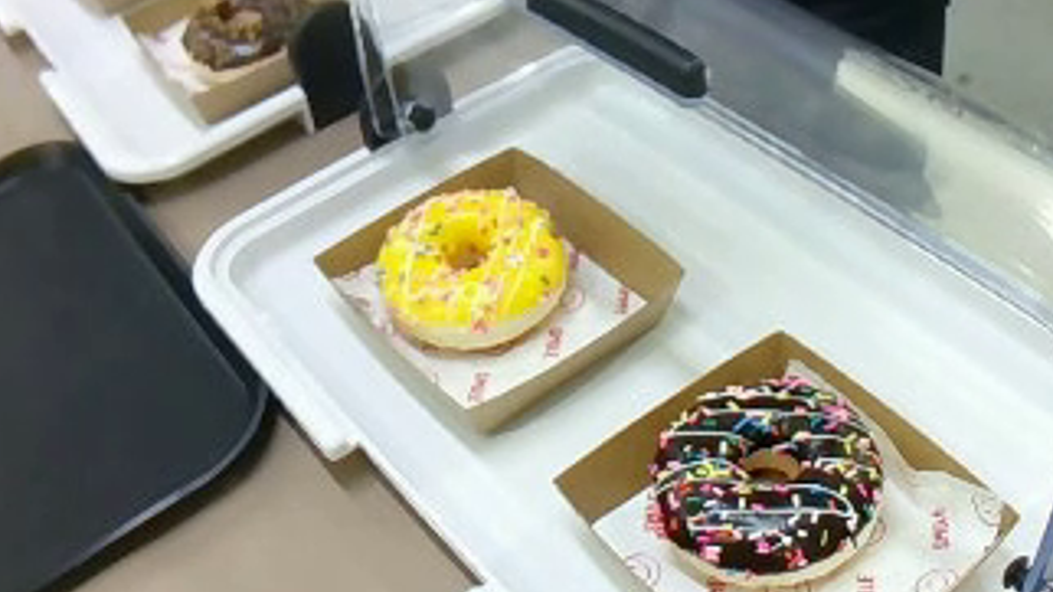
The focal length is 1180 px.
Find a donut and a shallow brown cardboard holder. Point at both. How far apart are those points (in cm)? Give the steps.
Donut: pixel (770, 469), depth ≈ 45.9 cm
Shallow brown cardboard holder: pixel (596, 230), depth ≈ 59.7 cm
Difference across the image ≈ 12.3 cm
Depth difference = 59.7 - 45.9 = 13.8 cm
Total distance = √(difference across the image² + depth difference²) = √(12.3² + 13.8²) = 18.5 cm
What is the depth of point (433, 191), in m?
0.611
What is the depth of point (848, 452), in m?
0.462
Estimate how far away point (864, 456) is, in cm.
46.2
